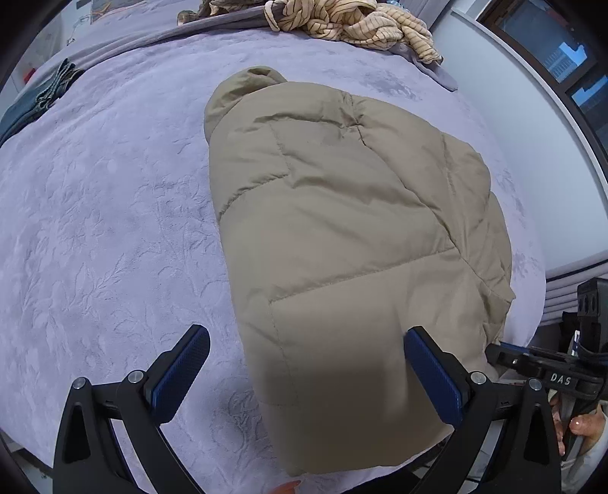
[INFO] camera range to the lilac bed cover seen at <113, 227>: 8.5 inches.
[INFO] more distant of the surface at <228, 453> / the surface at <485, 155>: The surface at <485, 155>.
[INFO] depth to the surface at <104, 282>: 7.7 inches.
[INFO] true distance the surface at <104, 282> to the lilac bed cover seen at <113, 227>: 2.7 inches.
